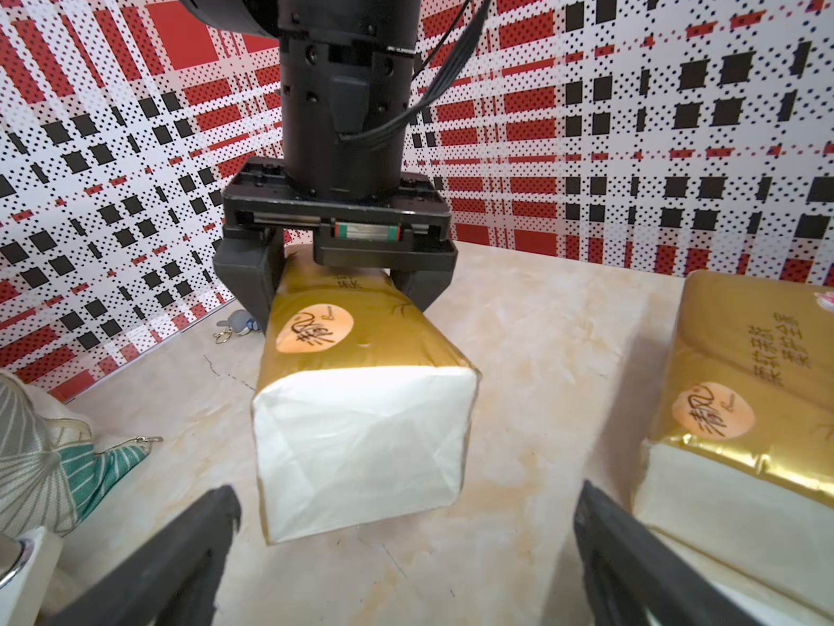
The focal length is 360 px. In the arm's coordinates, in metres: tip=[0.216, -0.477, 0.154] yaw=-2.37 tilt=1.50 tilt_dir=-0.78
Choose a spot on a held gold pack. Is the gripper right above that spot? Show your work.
Held gold pack: pixel (364, 342)
Going straight down, the gripper lands: below the image
Offset right in the image ~ -0.009 m
Offset up in the image ~ 0.049 m
Image right, in the arm's axes = (cos(yaw), sin(yaw)) = (cos(-2.37), sin(-2.37)) = (-0.717, -0.697)
Image up, in the arm's axes = (-sin(yaw), cos(yaw)) = (0.697, -0.717)
Move = offset right * image right + offset up * image up = -0.009 * (-0.717, -0.697) + 0.049 * (0.697, -0.717) = (0.041, -0.029) m
Target = tip + move = (0.216, -0.477) + (0.041, -0.029) = (0.257, -0.506) m
Length of the move = sqrt(0.041**2 + (-0.029)**2) = 0.050 m
Lined up (within 0.02 m)? 0.050 >= 0.02, so no
